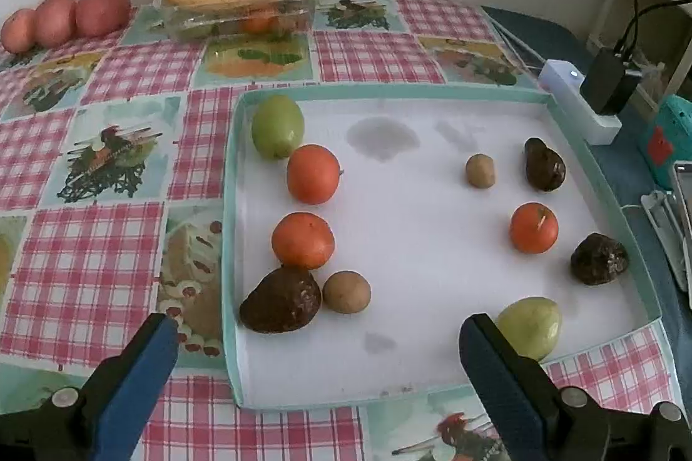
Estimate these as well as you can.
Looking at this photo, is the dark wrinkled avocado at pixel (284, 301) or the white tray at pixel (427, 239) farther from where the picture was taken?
white tray
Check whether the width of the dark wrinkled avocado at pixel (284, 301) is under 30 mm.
No
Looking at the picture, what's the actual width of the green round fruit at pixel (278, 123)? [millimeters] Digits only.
37
